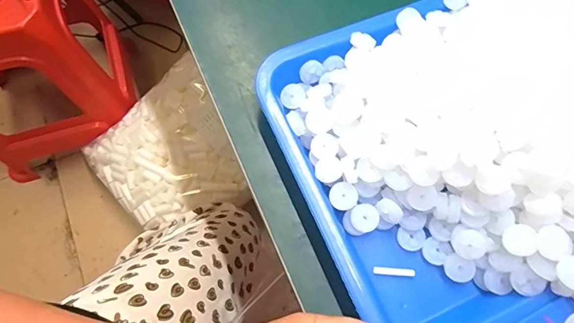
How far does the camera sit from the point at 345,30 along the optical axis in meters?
0.334

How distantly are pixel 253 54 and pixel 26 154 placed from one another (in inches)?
35.91

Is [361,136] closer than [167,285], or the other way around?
[361,136]

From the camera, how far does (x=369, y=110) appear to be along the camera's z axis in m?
0.303

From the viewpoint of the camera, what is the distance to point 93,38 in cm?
134.3

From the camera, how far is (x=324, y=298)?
0.961 ft

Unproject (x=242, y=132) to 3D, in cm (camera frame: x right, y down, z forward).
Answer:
(-3.8, -2.5, 33.5)

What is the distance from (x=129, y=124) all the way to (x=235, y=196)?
31.6 centimetres

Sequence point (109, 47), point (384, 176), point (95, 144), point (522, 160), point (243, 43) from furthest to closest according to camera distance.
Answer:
1. point (109, 47)
2. point (95, 144)
3. point (243, 43)
4. point (384, 176)
5. point (522, 160)

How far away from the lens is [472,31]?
331mm

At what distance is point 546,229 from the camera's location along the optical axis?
253 millimetres

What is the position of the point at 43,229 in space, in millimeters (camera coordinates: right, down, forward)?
(-662, 185, 1059)

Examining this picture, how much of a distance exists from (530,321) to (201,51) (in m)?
0.339

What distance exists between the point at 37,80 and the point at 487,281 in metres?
1.414

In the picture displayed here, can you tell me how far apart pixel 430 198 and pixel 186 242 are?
1.255 feet

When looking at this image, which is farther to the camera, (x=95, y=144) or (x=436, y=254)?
(x=95, y=144)

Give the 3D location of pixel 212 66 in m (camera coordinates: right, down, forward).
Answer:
(-0.069, -0.088, 0.360)

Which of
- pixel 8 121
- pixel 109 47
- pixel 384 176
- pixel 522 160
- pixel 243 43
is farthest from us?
pixel 8 121

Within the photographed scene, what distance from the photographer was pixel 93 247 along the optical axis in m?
1.043

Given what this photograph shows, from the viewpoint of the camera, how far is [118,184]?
92.9cm

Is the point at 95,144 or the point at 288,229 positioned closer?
the point at 288,229

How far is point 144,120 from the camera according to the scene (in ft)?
3.039

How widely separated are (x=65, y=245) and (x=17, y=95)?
561 mm
